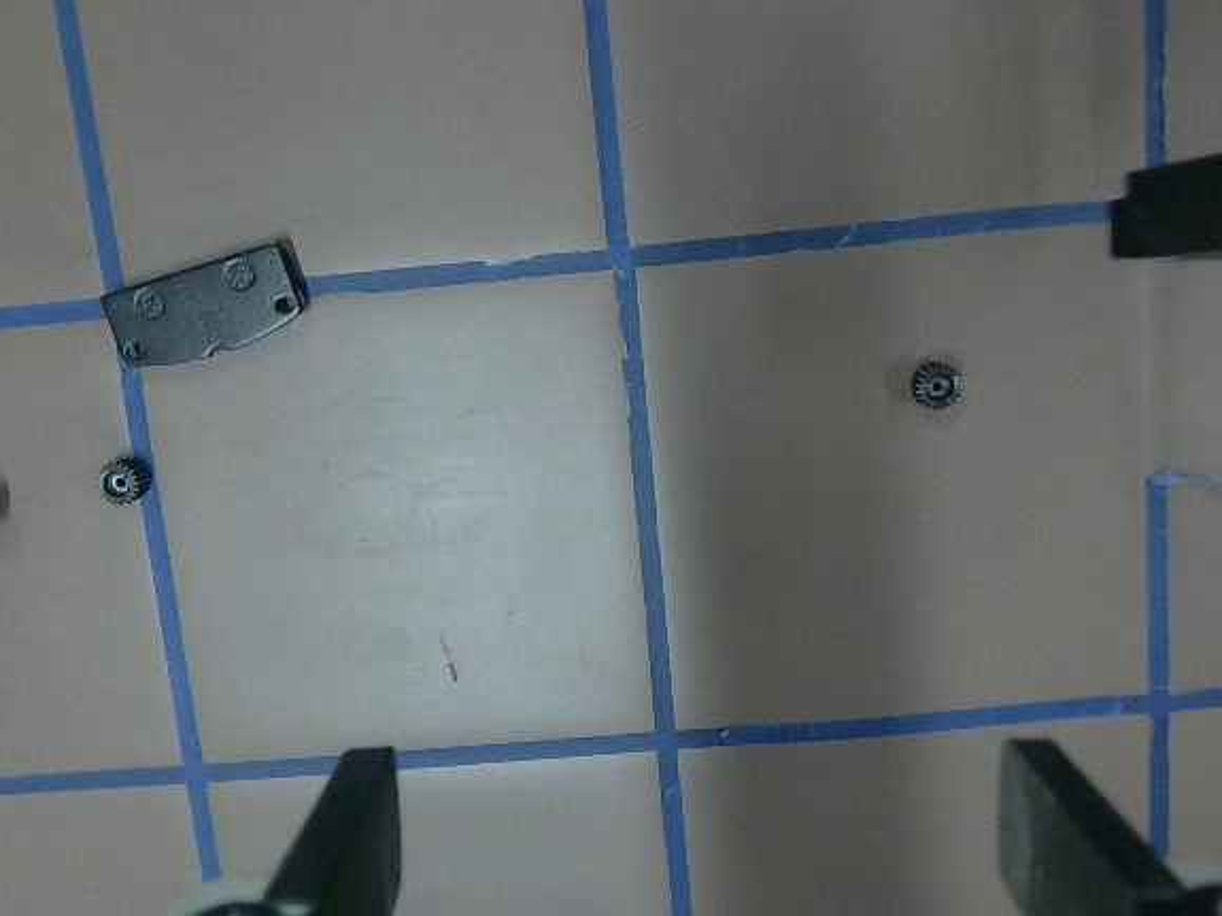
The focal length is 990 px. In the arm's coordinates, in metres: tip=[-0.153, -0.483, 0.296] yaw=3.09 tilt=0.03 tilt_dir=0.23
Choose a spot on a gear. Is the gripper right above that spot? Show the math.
Gear: at (126, 479)
Going straight down, the gripper lands at: (663, 452)
Error right in the image ≈ -0.256 m
Error up in the image ≈ -0.006 m
Image right, in the arm's axes = (cos(yaw), sin(yaw)) = (cos(3.09), sin(3.09)) = (-0.999, 0.052)
Image up, in the arm's axes = (-sin(yaw), cos(yaw)) = (-0.052, -0.999)
Move = error right × image right + error up × image up = -0.256 × (-0.999, 0.052) + (-0.006) × (-0.052, -0.999) = (0.256, -0.007) m
New position = tip + move = (-0.153, -0.483) + (0.256, -0.007) = (0.103, -0.490) m
Length of the move = √(0.256² + (-0.007)²) = 0.256 m
Lined up (within 0.02 m)? 0.256 ≥ 0.02, so no
